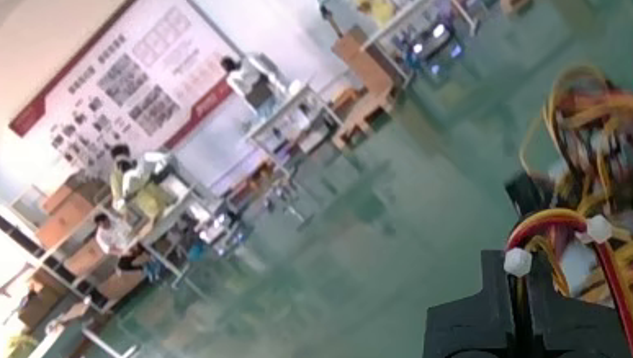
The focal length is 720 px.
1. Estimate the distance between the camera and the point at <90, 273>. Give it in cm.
871 cm.
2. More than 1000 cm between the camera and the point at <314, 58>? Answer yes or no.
No.
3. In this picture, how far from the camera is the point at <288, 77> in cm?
813 cm.
